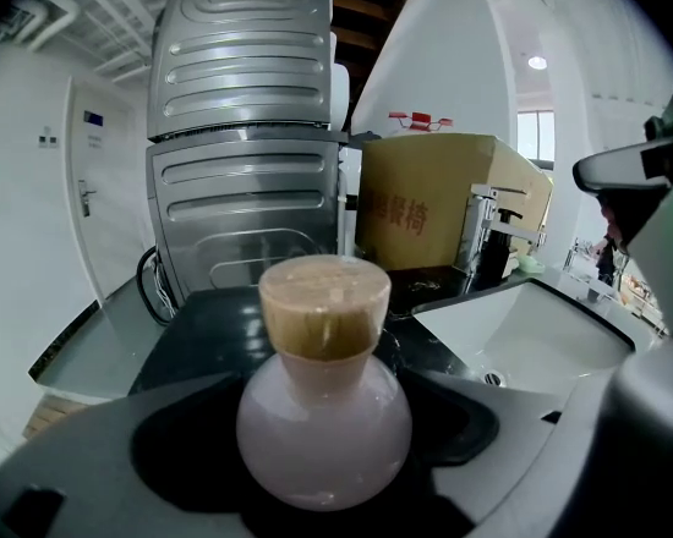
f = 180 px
- Depth estimate for the spot at pixel (185, 345), please. Report lengths in centimeters. Answer in JSON.
- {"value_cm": 13.9}
- which of the spot at pixel (299, 413) and the spot at pixel (368, 203) does the camera see from farther away
Answer in JSON.
- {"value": "spot at pixel (368, 203)"}
- Less than 24 centimeters between the lens and the spot at pixel (235, 126)? Answer in JSON.
- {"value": false}
- Between the spot at pixel (379, 186) and the spot at pixel (225, 214), which is further from where the shot was taken? Answer in JSON.
- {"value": "spot at pixel (379, 186)"}
- Along the viewing direction, how far away is the spot at pixel (401, 240)? Report lengths in centimeters. Answer in JSON.
- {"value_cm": 56.4}
- What is the true 3D distance from the spot at pixel (379, 186) to the spot at pixel (225, 214)? Report lengths in centimeters. Answer in JSON.
- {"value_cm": 50.8}
